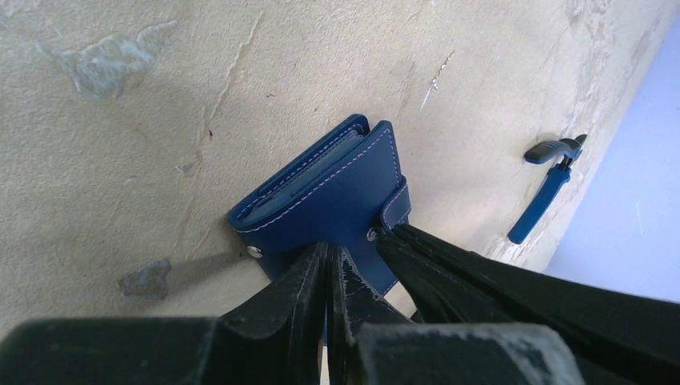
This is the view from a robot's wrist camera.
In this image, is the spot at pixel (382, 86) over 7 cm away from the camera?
Yes.

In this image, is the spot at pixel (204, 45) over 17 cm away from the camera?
No.

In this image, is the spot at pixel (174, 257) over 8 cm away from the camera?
Yes.

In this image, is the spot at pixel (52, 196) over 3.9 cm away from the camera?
Yes.

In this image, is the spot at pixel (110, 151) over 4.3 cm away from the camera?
Yes.

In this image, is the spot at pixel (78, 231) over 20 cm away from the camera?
No.

